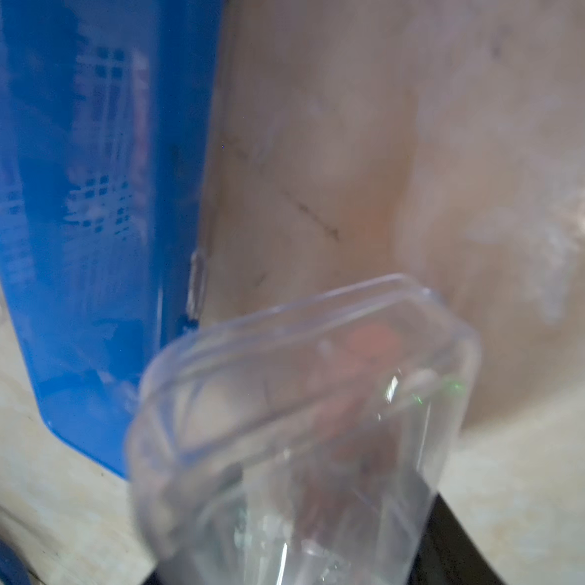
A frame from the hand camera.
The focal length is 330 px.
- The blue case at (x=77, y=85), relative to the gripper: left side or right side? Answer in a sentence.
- Aligning the TCP with the blue case at (x=77, y=85) requires a shift to the left.
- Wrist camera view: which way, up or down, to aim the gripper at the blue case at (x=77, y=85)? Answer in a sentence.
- Per the wrist feed, pointing the jaws at the blue case at (x=77, y=85) needs a move up.
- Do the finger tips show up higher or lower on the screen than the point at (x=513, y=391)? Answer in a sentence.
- In the image, the finger tips appear lower than the point at (x=513, y=391).
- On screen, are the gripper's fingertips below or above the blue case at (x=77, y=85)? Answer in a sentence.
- The gripper's fingertips appear below the blue case at (x=77, y=85) in the photo.
